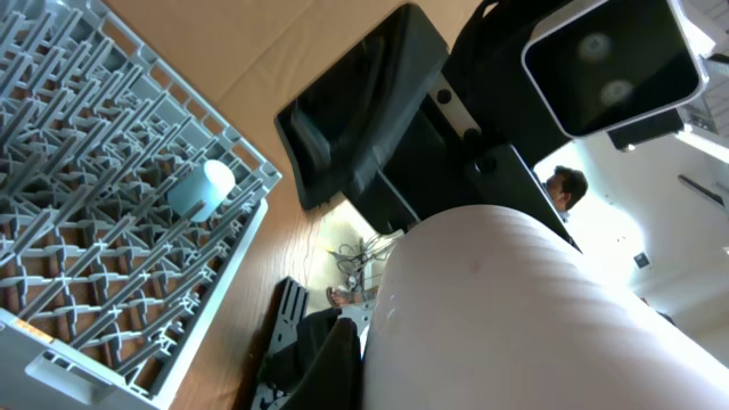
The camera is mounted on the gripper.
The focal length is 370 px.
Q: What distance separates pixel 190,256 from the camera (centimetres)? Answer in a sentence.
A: From the lens, pixel 190,256 is about 55.9 centimetres away.
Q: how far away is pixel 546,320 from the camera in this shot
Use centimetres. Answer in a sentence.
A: Pixel 546,320 appears at a camera distance of 5.3 centimetres.
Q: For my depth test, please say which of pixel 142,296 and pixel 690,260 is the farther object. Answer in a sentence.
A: Ranking pixel 142,296 and pixel 690,260 by depth, the farther comes out as pixel 690,260.
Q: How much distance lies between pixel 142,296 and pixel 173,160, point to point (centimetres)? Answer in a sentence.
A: The straight-line distance between pixel 142,296 and pixel 173,160 is 27.5 centimetres.
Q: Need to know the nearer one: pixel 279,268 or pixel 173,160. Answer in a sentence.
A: Out of pixel 279,268 and pixel 173,160, closest to the camera is pixel 173,160.
